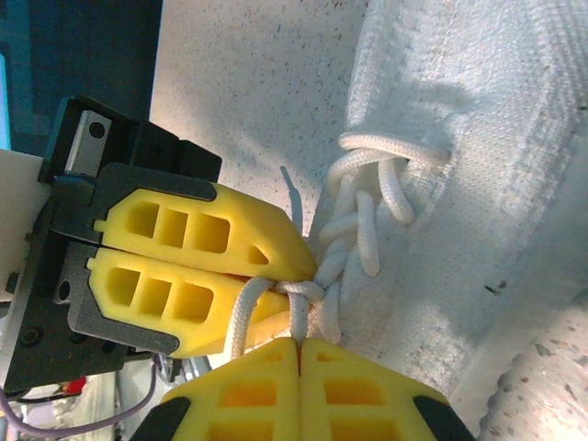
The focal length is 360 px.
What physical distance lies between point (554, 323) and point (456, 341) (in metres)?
0.033

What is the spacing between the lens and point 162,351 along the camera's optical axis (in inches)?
4.07

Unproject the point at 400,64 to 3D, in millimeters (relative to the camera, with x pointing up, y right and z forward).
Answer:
(53, 35, 118)

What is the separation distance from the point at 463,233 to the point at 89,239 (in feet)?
0.371

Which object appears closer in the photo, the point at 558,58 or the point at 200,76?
the point at 558,58

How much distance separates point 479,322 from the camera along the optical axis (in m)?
0.095

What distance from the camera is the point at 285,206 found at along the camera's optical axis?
234 millimetres

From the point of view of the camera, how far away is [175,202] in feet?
0.352

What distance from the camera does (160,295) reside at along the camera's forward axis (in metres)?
0.109

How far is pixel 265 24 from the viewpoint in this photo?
0.259 m

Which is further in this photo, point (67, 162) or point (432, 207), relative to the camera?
point (67, 162)

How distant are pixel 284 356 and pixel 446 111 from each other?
8.2cm

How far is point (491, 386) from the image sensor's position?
107 mm

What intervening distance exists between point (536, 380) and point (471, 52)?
3.91 inches

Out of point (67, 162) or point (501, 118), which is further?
point (67, 162)

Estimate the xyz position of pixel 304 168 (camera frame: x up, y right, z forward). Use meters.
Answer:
(0.033, 0.005, 0.216)

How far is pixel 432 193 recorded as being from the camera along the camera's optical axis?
0.105 metres

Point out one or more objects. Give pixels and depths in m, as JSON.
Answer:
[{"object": "knot", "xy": [303, 292], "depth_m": 0.100}]
